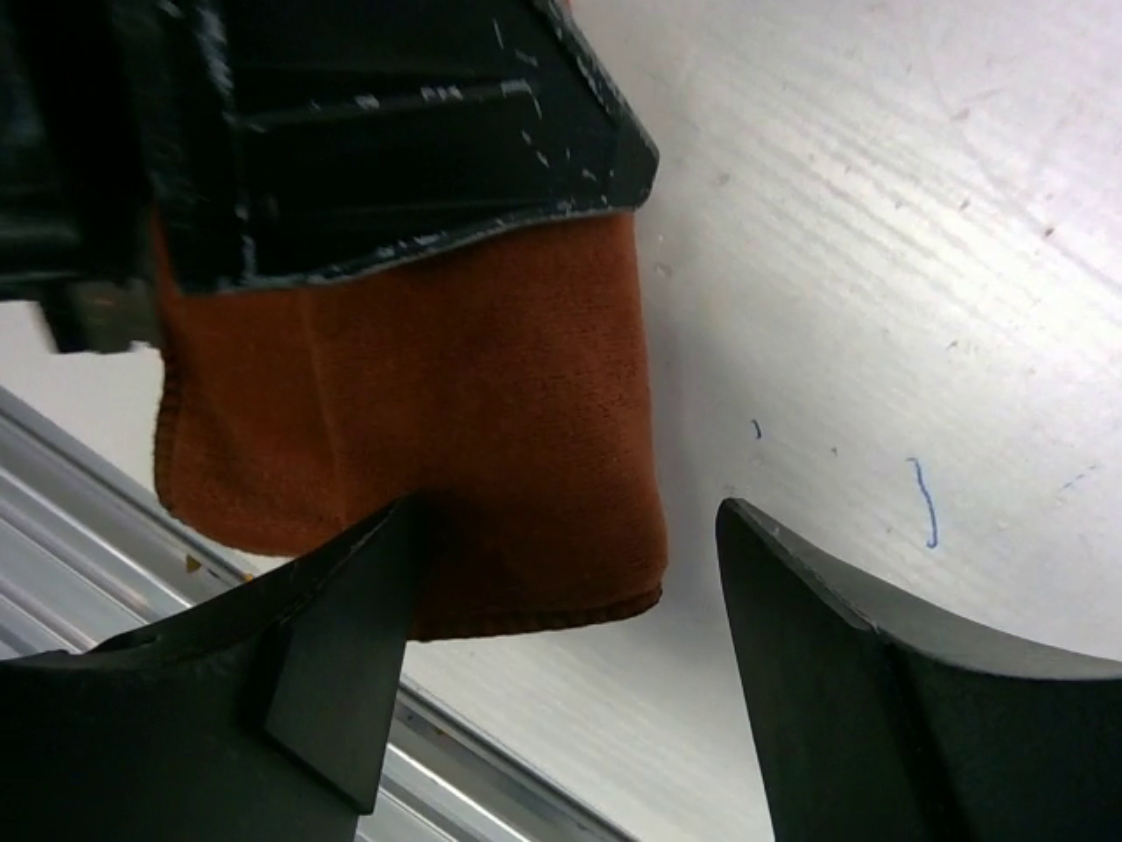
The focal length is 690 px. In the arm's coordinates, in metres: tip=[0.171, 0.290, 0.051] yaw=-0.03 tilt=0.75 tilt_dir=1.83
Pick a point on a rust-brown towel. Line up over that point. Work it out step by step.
Rust-brown towel: at (474, 376)
Going straight down, the gripper lands at: (568, 514)
Offset right in the image ≈ -0.018 m
Offset up in the image ≈ 0.029 m
Image right, in the arm's axes = (cos(yaw), sin(yaw)) = (cos(-0.03), sin(-0.03)) = (1.000, -0.030)
Image up, in the arm's axes = (-sin(yaw), cos(yaw)) = (0.030, 1.000)
Move = offset right * image right + offset up * image up = -0.018 * (1.000, -0.030) + 0.029 * (0.030, 1.000) = (-0.017, 0.030) m
Goal = tip + move = (0.171, 0.290) + (-0.017, 0.030) = (0.154, 0.320) m
Length of the move = sqrt((-0.017)^2 + 0.030^2) = 0.034 m
Lined up already (within 0.02 m)? 0.034 >= 0.02, so no
